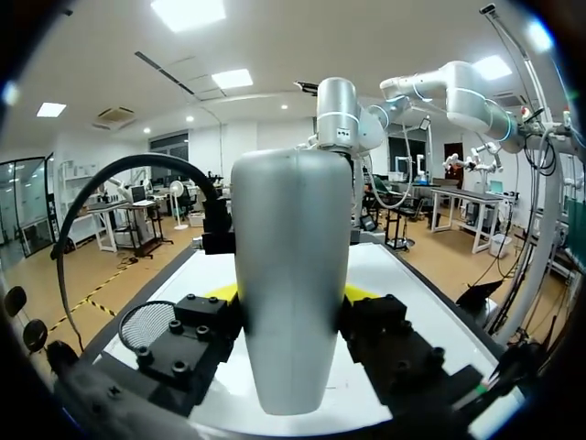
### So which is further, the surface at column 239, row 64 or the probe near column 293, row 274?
surface at column 239, row 64

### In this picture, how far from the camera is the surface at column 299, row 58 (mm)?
2088

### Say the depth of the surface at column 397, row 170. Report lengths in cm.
457.9

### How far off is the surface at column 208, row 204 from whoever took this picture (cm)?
8.5

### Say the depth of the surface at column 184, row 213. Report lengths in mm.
4268

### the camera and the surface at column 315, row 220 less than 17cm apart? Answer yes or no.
yes

